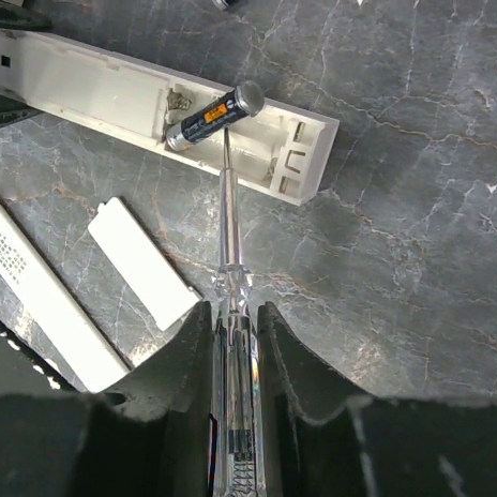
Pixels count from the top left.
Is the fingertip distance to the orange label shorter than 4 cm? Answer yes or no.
No.
